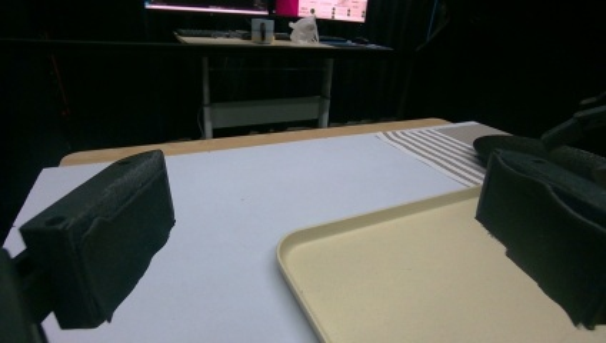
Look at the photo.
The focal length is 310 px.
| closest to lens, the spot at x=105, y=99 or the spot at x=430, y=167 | the spot at x=430, y=167 |
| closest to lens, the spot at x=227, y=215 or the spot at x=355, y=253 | the spot at x=355, y=253 |
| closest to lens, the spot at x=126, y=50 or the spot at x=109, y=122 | the spot at x=126, y=50 |
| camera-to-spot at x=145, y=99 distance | 161.6 centimetres |
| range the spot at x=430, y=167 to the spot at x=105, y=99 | 165.3 centimetres |
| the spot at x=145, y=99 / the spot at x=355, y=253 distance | 165.7 centimetres |
